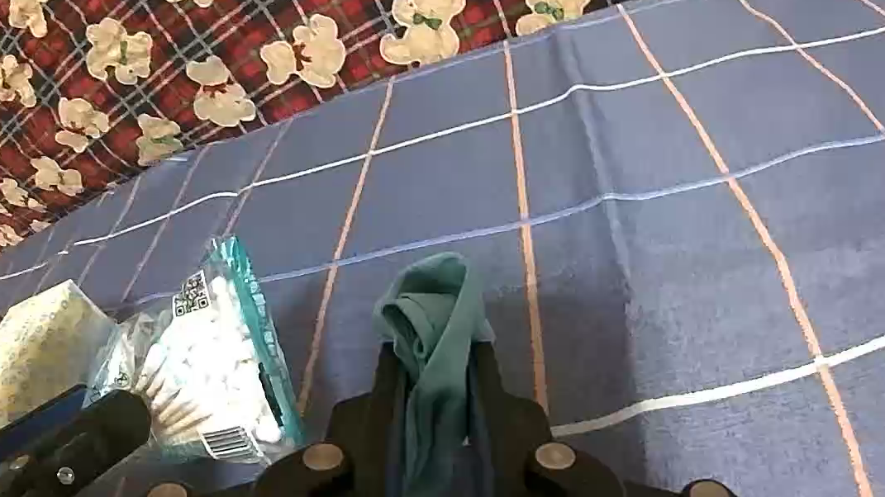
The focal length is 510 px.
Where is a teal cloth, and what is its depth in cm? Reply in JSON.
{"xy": [431, 312], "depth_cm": 10.8}
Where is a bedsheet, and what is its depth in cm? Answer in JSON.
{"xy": [771, 234], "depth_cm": 15.0}
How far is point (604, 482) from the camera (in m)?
0.07
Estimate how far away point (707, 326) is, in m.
0.14
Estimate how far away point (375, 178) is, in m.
0.28
